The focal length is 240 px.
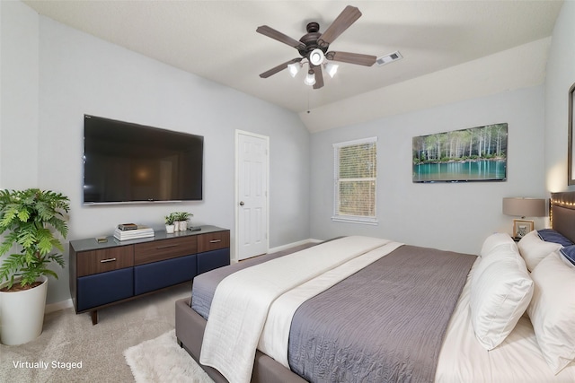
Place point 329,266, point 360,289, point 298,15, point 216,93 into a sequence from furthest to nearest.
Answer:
point 216,93, point 298,15, point 329,266, point 360,289

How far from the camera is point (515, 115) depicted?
3150 millimetres

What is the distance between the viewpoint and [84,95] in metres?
2.52

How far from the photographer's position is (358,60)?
7.48 feet

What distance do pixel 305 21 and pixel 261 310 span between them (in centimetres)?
252

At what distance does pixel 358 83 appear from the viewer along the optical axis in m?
3.65

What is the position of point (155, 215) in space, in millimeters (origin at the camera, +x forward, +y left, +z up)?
(3035, 1655, -305)

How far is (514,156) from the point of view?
316 cm

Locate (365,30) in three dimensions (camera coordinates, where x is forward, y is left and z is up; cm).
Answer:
(243, -78, 163)

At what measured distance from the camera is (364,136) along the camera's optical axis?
14.9ft

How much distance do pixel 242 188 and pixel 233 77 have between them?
5.53 feet

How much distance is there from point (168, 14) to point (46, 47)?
1219 millimetres

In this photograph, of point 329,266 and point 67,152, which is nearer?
point 329,266

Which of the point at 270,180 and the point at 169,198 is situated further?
the point at 270,180

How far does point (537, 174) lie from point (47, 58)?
18.2 ft

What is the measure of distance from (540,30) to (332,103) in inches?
104

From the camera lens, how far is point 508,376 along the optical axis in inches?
31.6

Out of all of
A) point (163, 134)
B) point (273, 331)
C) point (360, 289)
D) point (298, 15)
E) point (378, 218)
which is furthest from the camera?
point (378, 218)

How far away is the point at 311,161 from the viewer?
5371 millimetres

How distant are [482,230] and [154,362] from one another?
410cm

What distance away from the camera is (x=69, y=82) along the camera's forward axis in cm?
243

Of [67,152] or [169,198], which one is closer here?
[67,152]

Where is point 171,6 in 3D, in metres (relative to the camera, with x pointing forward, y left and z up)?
(2.14, 1.03, 1.64)
